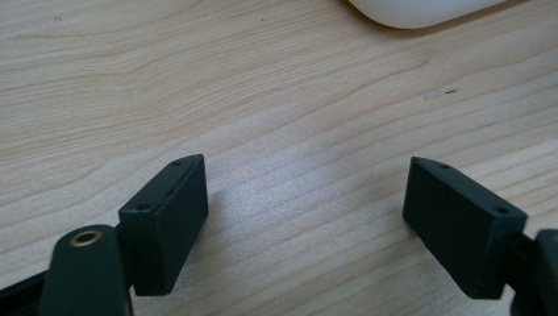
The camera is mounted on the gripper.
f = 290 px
Question: point (144,266) or point (416,282) nearer to camera
Answer: Point (144,266)

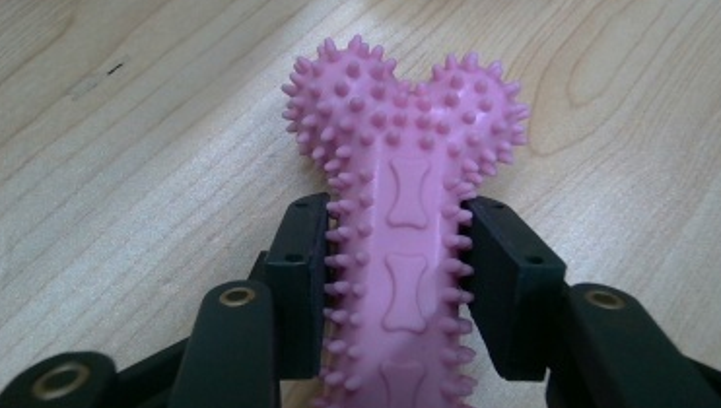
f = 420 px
Question: point (377,199) or point (720,286) nearer to camera
Answer: Point (377,199)

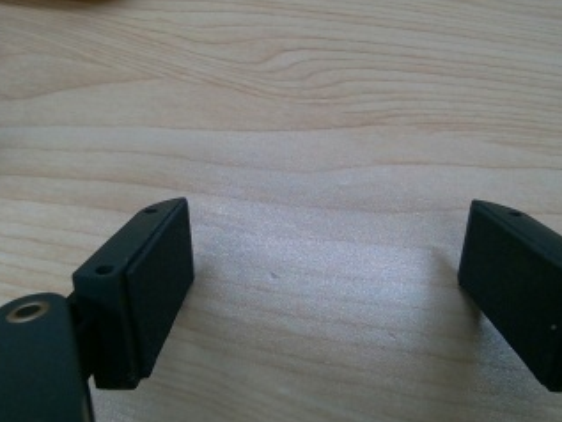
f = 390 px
Question: point (199,245) or point (561,80) nearer to camera
Answer: Point (199,245)

